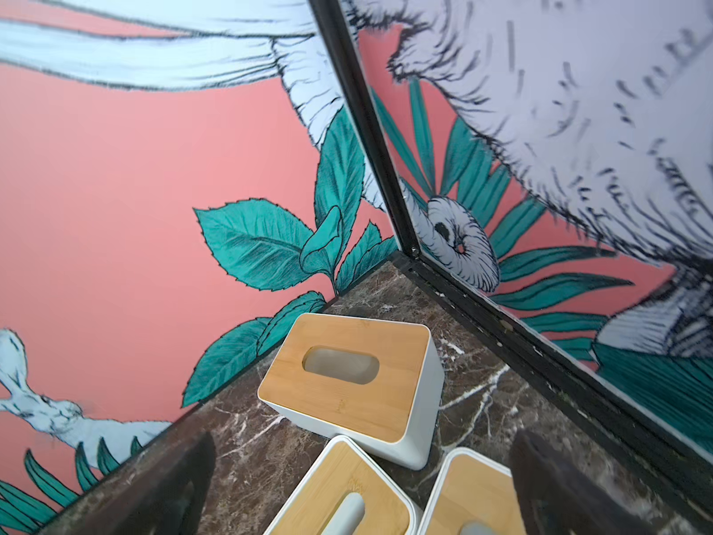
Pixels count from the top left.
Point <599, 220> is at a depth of 255 millimeters.
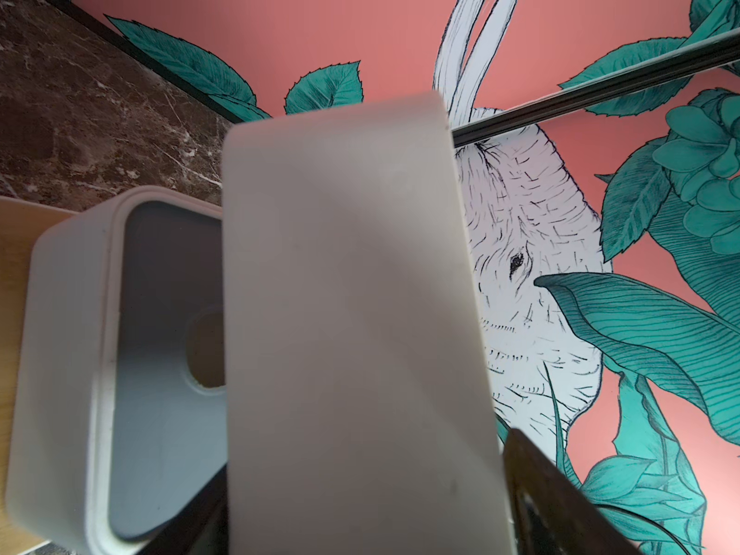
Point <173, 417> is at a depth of 123 millimeters.
